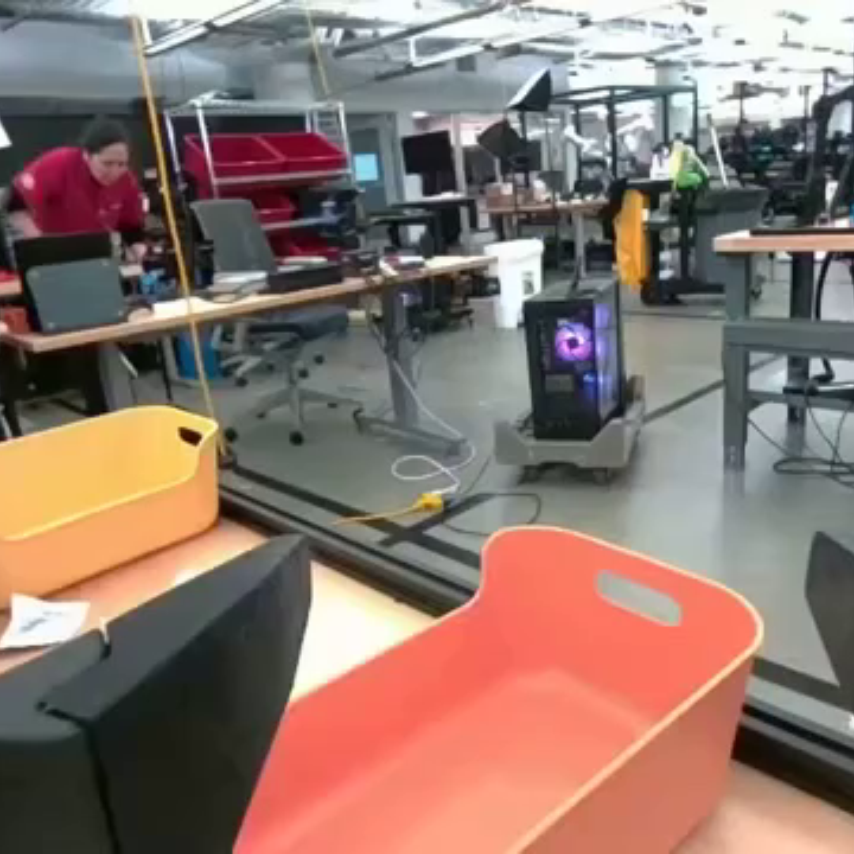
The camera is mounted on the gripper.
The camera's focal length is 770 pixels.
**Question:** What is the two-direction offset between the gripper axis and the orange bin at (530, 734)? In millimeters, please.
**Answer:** right 11 millimeters, then down 195 millimeters

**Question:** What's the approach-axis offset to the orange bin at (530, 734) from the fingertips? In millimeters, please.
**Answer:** 182 millimeters

